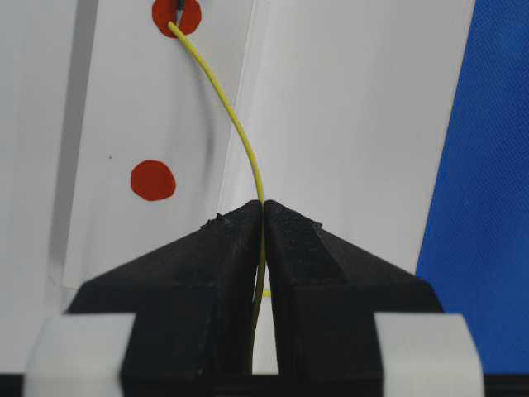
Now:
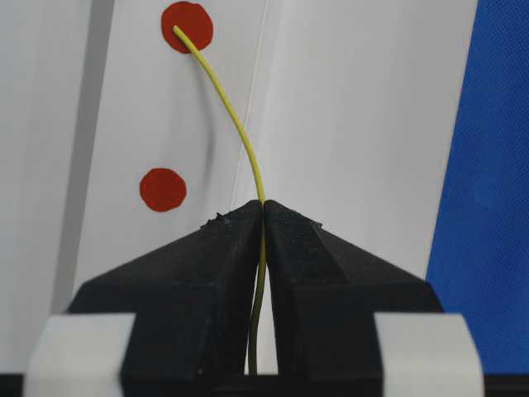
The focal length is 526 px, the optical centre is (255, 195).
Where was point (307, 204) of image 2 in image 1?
[325, 45]
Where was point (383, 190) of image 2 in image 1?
[404, 32]
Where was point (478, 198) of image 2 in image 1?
[501, 46]
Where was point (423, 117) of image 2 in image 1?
out of view
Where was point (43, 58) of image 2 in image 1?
out of view
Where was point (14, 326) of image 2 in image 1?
[23, 169]
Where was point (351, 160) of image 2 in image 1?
out of view
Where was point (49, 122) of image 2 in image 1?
out of view
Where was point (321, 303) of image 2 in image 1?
on the gripper
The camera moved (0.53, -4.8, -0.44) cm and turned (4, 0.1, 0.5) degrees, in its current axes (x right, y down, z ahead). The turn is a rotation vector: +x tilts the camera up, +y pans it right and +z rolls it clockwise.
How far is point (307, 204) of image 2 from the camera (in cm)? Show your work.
In image 1: (325, 45)
Lens distortion: small
With the camera's turn undone = (325, 45) rotated by (-4, -0.1, -0.5) degrees = (322, 83)
Shift in y = 83 - 204 = -121 px
Pixels from centre = 83 - 195 = -112 px
Depth = (focal length · move down - pixels from centre · move ahead) / shift = (526 · (-4.8) - (-112) · (-0.44)) / (-121) = (-2524.8 - 49.28) / (-121) = -2574.08 / (-121) = 21.3 cm
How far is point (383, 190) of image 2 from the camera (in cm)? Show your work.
In image 1: (404, 32)
Lens distortion: small
With the camera's turn undone = (404, 32) rotated by (-4, -0.1, -0.5) degrees = (399, 70)
Shift in y = 70 - 190 = -120 px
Pixels from centre = 70 - 195 = -125 px
Depth = (focal length · move down - pixels from centre · move ahead) / shift = (526 · (-4.8) - (-125) · (-0.44)) / (-120) = (-2524.8 - 55) / (-120) = -2579.8 / (-120) = 21.5 cm
